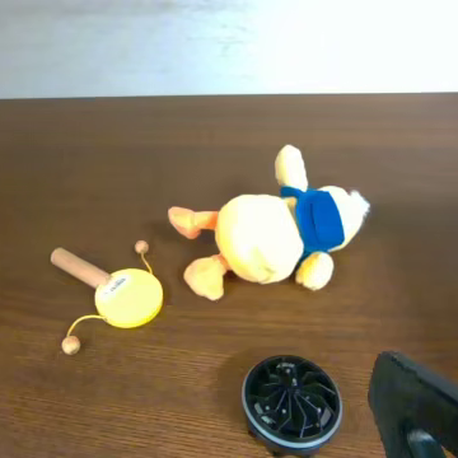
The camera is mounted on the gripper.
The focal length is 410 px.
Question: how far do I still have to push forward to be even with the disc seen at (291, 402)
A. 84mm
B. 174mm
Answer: A. 84mm

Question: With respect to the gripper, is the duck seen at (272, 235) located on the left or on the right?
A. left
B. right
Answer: B. right

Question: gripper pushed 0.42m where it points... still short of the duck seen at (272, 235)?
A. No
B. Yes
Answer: A. No

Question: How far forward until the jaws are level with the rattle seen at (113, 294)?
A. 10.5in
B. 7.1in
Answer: B. 7.1in

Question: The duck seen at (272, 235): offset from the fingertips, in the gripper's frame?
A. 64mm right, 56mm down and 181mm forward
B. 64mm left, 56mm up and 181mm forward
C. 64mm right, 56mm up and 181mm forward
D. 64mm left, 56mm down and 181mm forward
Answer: A. 64mm right, 56mm down and 181mm forward

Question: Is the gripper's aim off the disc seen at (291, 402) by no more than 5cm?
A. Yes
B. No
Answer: B. No

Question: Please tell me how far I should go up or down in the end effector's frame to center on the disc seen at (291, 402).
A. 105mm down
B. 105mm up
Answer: A. 105mm down

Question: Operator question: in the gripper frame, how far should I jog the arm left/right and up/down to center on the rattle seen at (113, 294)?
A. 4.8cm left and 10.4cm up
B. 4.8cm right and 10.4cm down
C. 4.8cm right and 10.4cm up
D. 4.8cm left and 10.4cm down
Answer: D. 4.8cm left and 10.4cm down

